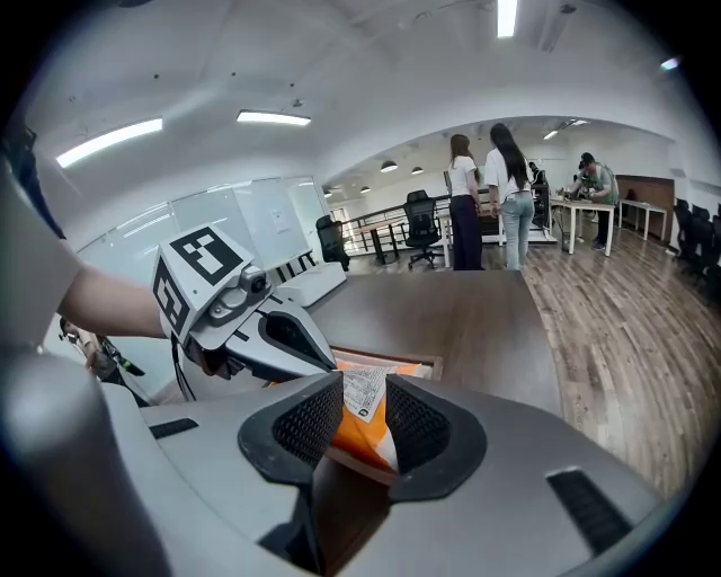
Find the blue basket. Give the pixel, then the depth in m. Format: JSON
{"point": null, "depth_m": null}
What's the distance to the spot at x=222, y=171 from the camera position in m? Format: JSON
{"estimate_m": 2.106}
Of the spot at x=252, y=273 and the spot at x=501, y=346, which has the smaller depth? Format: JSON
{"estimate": "spot at x=252, y=273"}
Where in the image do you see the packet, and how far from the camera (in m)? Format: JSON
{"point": [366, 424], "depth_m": 0.119}
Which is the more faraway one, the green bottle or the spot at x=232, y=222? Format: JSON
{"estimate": null}
